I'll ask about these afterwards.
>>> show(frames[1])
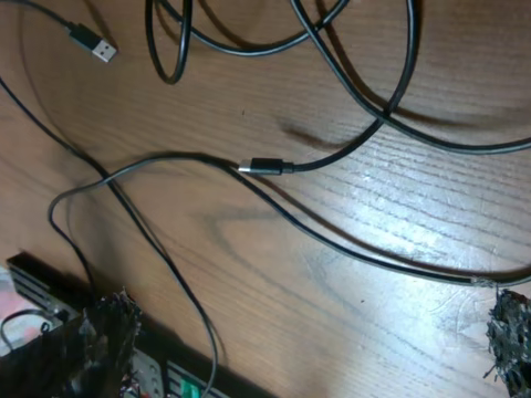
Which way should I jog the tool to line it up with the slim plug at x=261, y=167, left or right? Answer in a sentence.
For alignment with the slim plug at x=261, y=167, the direction of travel is left.
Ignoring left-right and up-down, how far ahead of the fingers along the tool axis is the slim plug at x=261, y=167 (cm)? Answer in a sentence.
The gripper's remaining advance to be level with the slim plug at x=261, y=167 is 12.4 centimetres.
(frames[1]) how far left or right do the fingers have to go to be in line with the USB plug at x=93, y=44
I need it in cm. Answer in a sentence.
Measured left/right from the fingertips, the USB plug at x=93, y=44 sits 15.8 centimetres left.
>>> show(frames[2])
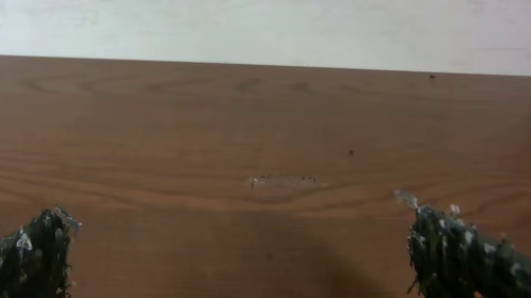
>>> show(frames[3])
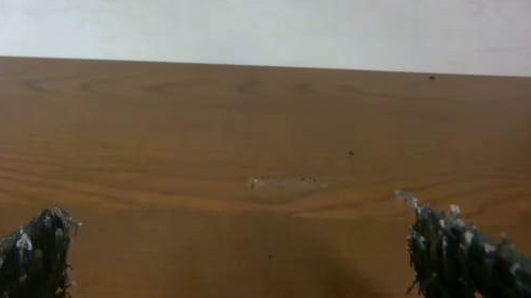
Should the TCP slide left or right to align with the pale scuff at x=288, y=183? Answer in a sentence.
The pale scuff at x=288, y=183 lies to the gripper's right.
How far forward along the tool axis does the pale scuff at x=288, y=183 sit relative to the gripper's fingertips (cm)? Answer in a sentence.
Along the gripper's pointing direction, the pale scuff at x=288, y=183 lies ahead of the fingertips by 22.7 centimetres.
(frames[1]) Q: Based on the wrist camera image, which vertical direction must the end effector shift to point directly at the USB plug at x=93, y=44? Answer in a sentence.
In the wrist camera image, pointing straight at the USB plug at x=93, y=44 requires the gripper to move up.
